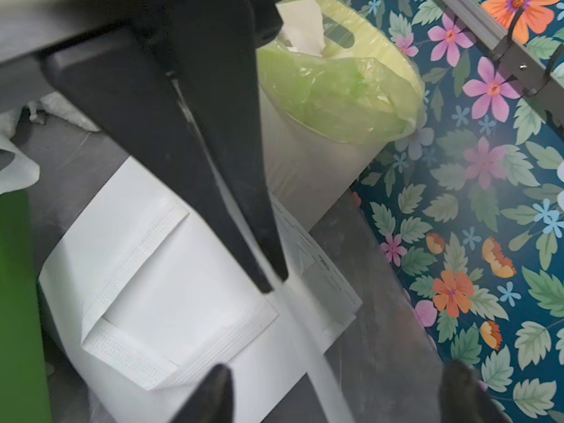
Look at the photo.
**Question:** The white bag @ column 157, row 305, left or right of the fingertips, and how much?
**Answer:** 0.142 meters to the left.

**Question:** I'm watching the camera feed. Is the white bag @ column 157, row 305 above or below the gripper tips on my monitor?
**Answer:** Above.

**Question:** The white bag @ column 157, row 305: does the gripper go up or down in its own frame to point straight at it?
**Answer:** Down.

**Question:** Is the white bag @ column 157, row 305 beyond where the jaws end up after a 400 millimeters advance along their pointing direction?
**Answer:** No.

